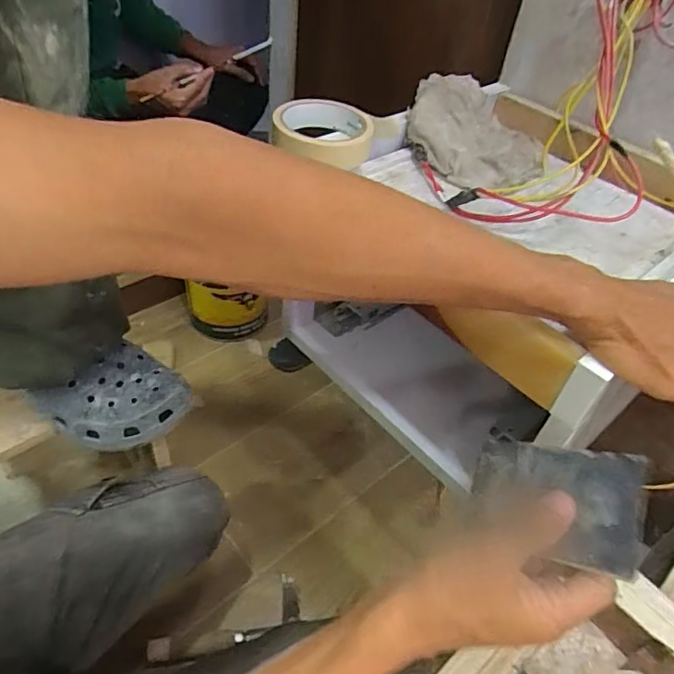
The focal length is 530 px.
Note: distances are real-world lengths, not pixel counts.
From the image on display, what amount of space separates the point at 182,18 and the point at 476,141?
927mm

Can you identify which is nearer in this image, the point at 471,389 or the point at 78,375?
the point at 78,375

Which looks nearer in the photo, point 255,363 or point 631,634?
point 631,634

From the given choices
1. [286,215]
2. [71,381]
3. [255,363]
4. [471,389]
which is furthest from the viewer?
[255,363]

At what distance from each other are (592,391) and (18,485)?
0.821 m

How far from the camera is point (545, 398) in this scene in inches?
15.07

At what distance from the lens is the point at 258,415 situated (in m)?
0.946

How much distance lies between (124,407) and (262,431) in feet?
1.419

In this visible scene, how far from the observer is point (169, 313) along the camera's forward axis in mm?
1097

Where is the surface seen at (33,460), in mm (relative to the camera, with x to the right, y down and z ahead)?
(-482, 196, 844)

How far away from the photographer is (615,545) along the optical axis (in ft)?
0.983

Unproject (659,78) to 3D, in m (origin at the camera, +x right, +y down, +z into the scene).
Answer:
(0.340, -0.273, 0.564)

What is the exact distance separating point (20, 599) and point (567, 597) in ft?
1.457

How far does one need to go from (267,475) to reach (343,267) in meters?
0.669

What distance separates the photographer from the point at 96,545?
52.1 cm

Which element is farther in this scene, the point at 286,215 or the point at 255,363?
the point at 255,363

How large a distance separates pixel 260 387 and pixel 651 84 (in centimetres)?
73.0

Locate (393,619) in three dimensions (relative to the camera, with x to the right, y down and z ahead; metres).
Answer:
(0.030, 0.151, 0.284)

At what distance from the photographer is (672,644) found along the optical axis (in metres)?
0.362

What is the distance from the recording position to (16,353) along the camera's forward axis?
0.481 m

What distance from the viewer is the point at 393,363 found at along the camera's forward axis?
2.109 feet

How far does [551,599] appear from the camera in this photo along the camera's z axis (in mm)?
290

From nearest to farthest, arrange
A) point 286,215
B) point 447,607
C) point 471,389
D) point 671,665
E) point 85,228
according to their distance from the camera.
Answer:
point 85,228 < point 286,215 < point 447,607 < point 671,665 < point 471,389
